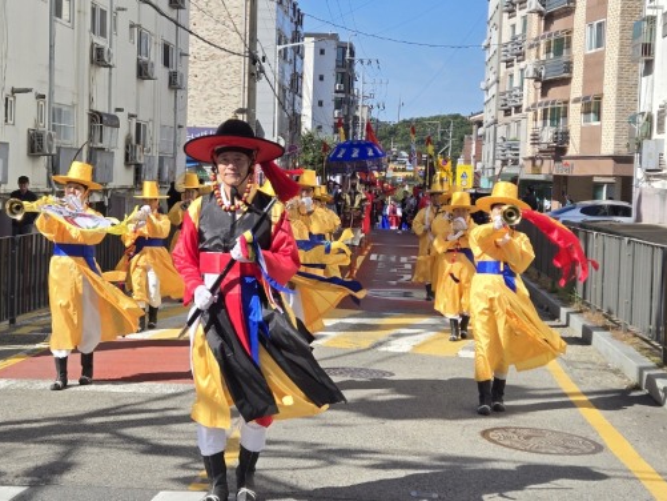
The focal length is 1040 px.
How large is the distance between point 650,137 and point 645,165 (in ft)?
2.98

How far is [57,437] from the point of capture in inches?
277

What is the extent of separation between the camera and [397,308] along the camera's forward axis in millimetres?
16774

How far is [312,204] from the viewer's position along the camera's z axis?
16.2 meters

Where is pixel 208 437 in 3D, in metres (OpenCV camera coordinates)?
(-0.67, 1.00, 5.55)

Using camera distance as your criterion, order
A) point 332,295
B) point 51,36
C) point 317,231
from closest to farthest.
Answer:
1. point 332,295
2. point 317,231
3. point 51,36

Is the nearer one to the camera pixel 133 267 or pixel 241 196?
pixel 241 196

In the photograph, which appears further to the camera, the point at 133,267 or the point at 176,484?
the point at 133,267

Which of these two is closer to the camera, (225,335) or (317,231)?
(225,335)

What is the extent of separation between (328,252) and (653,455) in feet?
13.4

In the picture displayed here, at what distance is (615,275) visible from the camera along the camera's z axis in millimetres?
13254

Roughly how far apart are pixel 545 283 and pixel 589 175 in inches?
1092

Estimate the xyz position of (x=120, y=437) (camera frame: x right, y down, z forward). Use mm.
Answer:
(-1456, 1279, 7066)

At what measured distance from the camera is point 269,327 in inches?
221

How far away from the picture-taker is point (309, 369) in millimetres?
5592

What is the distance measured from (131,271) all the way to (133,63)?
19.0 m

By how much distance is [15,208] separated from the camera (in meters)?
8.93

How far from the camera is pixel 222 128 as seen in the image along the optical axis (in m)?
5.70

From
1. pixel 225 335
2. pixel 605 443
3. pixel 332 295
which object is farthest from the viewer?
pixel 332 295

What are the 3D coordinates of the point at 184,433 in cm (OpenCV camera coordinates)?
(-105, 129, 727)

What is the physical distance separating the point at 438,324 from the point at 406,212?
34218 millimetres

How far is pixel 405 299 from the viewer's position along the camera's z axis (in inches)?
723

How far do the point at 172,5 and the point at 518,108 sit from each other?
102 feet
